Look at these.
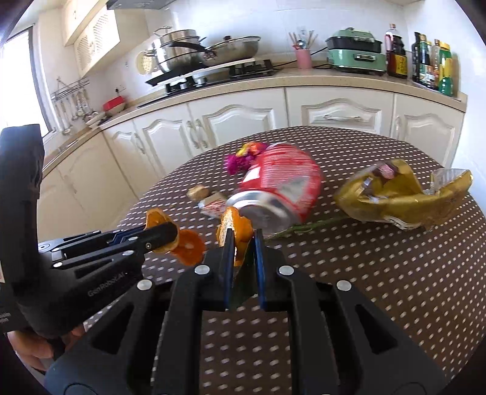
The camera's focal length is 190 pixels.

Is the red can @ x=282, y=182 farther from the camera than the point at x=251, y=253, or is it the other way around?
red can @ x=282, y=182
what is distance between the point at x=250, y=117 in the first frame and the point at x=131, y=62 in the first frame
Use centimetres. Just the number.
141.6
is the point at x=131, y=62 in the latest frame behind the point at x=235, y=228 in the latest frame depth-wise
yes
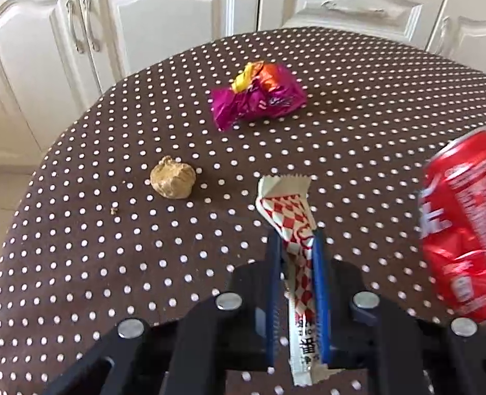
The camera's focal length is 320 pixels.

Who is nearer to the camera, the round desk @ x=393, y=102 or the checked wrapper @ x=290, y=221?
checked wrapper
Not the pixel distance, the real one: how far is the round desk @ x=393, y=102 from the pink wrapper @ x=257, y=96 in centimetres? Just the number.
13.2
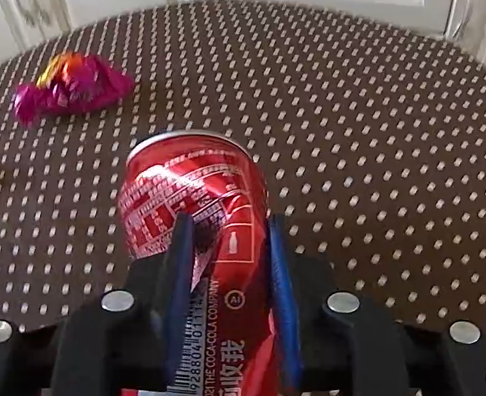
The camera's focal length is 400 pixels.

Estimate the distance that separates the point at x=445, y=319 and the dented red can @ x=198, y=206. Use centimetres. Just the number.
12.8
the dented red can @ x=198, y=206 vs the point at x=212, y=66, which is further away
point at x=212, y=66
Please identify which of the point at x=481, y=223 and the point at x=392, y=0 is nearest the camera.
point at x=481, y=223
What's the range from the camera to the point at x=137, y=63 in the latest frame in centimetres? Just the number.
29.7
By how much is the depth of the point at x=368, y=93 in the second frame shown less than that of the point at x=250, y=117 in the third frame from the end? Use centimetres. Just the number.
42.2
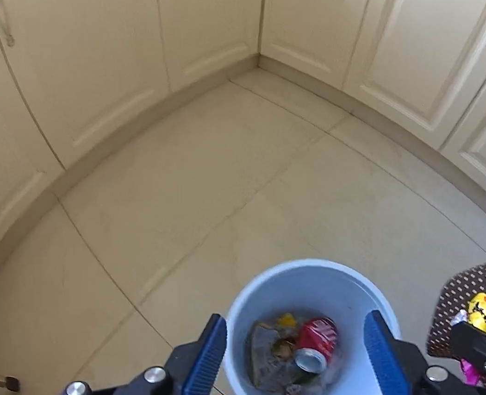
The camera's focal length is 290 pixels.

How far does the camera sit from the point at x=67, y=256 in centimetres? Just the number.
68.7
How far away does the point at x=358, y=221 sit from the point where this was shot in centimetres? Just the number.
72.7
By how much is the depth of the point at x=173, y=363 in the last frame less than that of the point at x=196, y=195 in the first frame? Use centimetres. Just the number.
15.4
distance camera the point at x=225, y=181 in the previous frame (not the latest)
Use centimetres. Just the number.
13.2
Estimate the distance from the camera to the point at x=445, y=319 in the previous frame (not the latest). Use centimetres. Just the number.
16.8
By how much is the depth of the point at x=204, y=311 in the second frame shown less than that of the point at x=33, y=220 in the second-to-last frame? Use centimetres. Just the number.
13.4
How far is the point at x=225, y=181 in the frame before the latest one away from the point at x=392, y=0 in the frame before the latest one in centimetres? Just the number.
59.7
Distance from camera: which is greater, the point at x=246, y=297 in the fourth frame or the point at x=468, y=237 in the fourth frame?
point at x=468, y=237 in the fourth frame
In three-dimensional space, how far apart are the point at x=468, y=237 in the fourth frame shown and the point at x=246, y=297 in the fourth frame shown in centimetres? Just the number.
78.1
